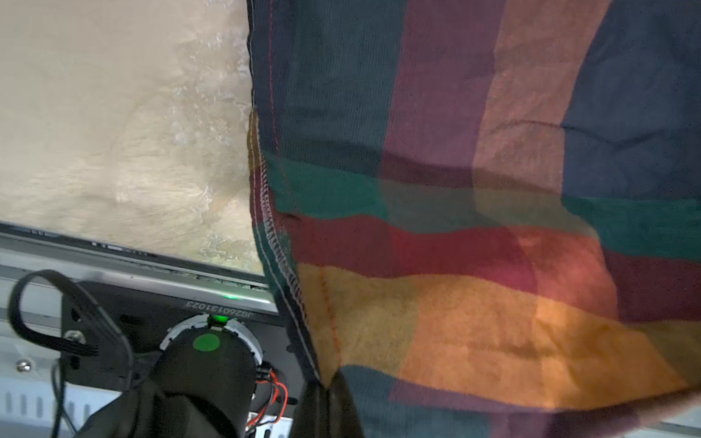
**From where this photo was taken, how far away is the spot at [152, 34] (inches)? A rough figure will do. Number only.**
6

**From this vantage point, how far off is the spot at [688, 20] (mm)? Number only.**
189

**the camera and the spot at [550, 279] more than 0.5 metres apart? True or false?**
false

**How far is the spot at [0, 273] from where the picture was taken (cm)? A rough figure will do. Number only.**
19

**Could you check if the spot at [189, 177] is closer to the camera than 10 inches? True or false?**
true

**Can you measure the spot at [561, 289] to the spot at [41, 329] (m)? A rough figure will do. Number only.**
0.34

